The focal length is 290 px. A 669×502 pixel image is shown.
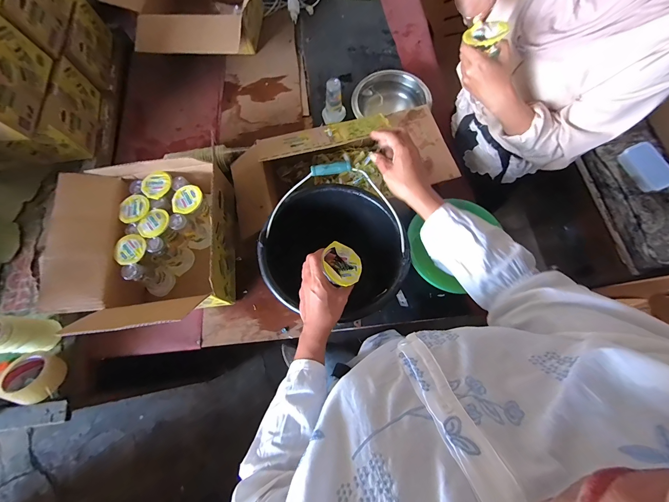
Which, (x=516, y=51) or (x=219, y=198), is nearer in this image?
(x=516, y=51)

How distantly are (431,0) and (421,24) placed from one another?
42.6cm

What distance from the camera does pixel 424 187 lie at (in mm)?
459

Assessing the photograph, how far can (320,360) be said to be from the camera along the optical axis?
0.44m

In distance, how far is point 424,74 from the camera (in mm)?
928

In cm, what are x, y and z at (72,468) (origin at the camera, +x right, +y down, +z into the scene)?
(-105.2, 87.1, 116.6)

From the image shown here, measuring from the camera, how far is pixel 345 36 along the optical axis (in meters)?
1.01

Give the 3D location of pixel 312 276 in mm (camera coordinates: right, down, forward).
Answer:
(-36, 41, 467)

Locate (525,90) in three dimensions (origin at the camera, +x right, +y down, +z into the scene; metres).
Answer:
(0.376, -0.317, 0.572)

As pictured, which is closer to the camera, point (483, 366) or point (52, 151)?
point (483, 366)

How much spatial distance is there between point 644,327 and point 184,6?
1.46 m

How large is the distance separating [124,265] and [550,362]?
766 millimetres

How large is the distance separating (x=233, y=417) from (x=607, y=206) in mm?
1804

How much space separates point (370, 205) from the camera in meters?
0.58

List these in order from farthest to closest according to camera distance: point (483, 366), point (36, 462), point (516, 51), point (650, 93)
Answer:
point (36, 462)
point (516, 51)
point (650, 93)
point (483, 366)

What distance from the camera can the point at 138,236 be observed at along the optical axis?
670 millimetres

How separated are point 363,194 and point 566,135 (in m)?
0.39

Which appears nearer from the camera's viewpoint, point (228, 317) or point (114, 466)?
point (228, 317)

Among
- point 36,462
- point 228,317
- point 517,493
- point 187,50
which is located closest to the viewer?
point 517,493

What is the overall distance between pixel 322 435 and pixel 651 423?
227 millimetres

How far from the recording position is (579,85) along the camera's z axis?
50.4cm

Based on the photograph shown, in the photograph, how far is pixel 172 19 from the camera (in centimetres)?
85.7

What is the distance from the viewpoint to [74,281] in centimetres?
60.6
